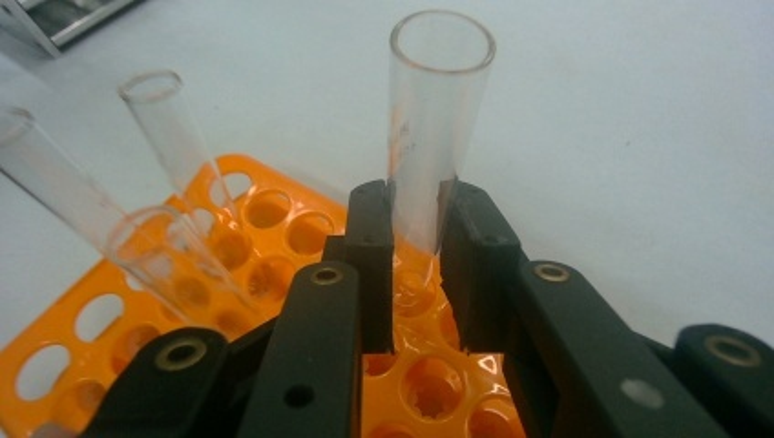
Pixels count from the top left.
What's the camera's distance to the orange plastic rack at 437,395?
=> 125 mm.
What's the camera's distance to the tube at 152,92?
=> 101 mm.
How long does the tube at 152,92 measure from end to end?
=> 71 mm.
The tube at 152,92 less wide than 30 mm? Return a boolean.
=> True
Taking depth into account, what's the distance between the tube at 152,92 and the orange plastic rack at 437,395?
=> 119 mm.
